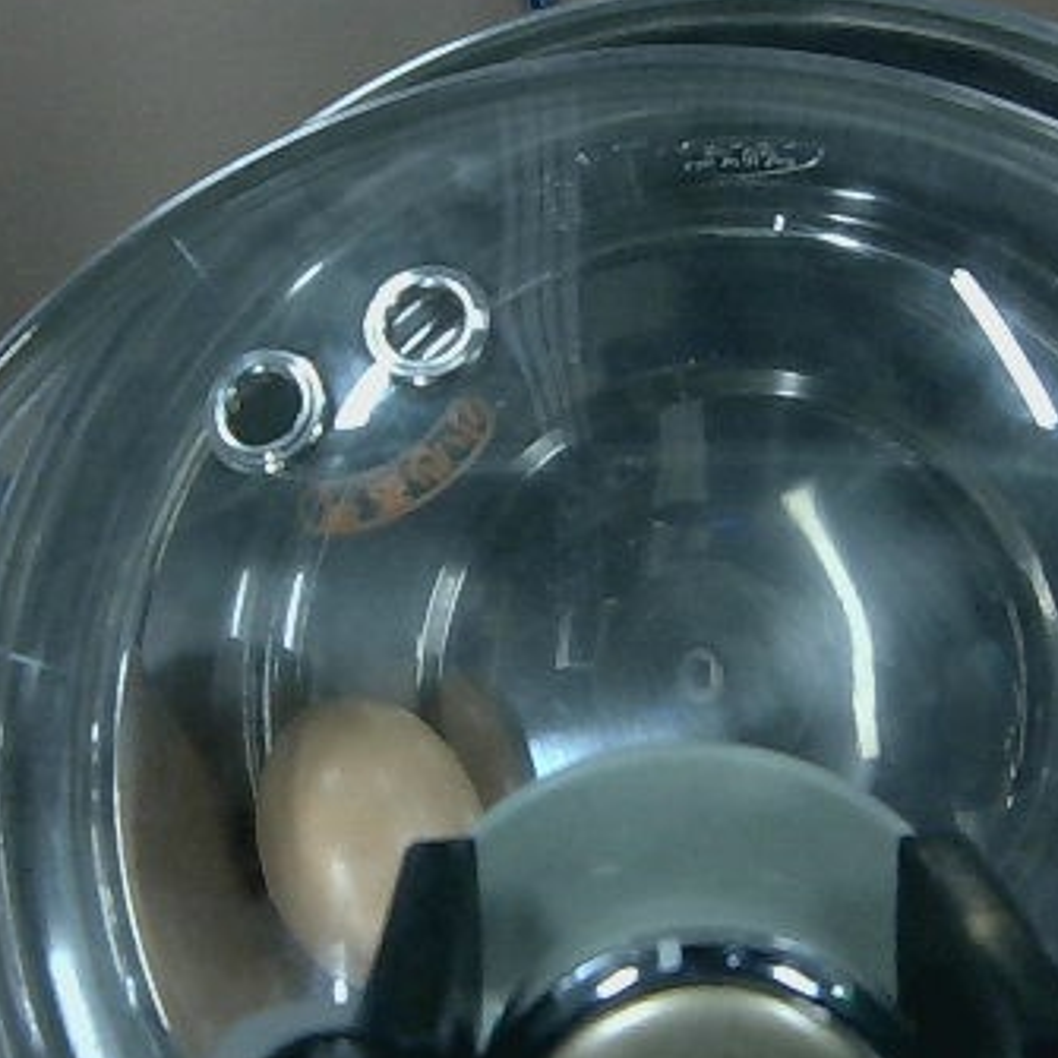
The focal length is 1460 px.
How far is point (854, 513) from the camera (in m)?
0.290
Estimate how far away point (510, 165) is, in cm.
22.6
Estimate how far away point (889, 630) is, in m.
0.294
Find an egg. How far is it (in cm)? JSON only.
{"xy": [364, 781], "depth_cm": 26.8}
